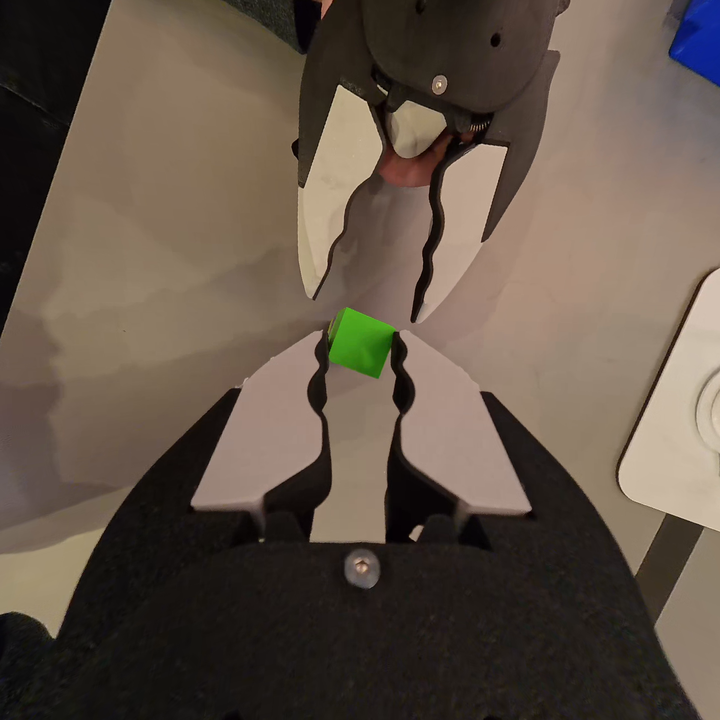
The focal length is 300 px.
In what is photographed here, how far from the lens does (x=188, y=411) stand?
232mm

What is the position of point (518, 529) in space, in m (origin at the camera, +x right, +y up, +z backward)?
(0.031, -0.033, -0.059)

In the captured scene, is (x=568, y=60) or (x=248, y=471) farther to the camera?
(x=568, y=60)

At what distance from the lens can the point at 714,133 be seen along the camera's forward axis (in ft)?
0.833

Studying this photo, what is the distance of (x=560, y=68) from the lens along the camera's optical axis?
23.5cm

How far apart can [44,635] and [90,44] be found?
36.2cm

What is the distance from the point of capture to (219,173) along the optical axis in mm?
217

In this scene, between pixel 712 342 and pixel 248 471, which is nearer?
pixel 248 471

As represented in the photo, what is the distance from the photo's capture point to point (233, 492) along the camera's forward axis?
6.4 cm

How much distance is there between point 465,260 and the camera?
15.9cm

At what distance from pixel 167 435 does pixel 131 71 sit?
0.834 feet

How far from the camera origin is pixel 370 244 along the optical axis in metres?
0.234

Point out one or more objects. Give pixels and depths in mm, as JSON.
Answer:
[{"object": "white tray", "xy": [662, 389], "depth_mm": 271}]

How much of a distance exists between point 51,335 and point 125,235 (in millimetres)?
89

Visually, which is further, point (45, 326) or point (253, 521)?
point (45, 326)

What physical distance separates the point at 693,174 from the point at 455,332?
0.801ft

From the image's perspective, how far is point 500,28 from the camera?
112mm

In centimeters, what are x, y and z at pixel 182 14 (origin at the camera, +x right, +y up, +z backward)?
(-12.0, 23.3, -20.4)
